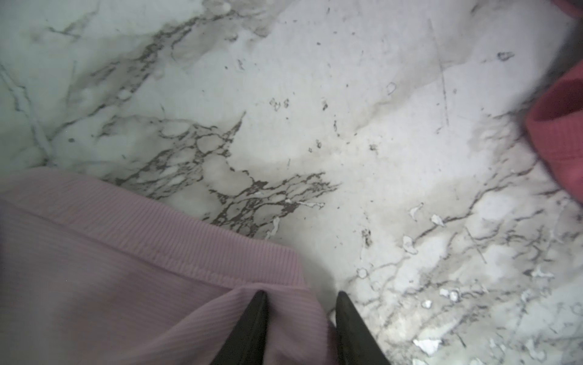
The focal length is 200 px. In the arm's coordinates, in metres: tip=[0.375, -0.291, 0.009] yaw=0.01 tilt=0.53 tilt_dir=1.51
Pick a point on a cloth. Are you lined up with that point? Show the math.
Cloth: pixel (128, 283)
Going straight down, the gripper lands at: (298, 305)
Gap right in the picture ≈ -0.076 m
Gap up in the picture ≈ 0.011 m
Picture right, in the arm's axes = (cos(yaw), sin(yaw)) = (cos(0.01), sin(0.01)) = (1.000, 0.010)
Picture up, in the arm's axes = (-sin(yaw), cos(yaw)) = (-0.010, 1.000)
Move = gap right × picture right + gap up × picture up = -0.076 × (1.000, 0.010) + 0.011 × (-0.010, 1.000) = (-0.076, 0.010) m
Target = tip + move = (0.375, -0.291) + (-0.076, 0.010) = (0.299, -0.281) m
Distance to move = √((-0.076)² + 0.010²) = 0.077 m
Lined up (within 0.02 m)? 0.077 ≥ 0.02, so no
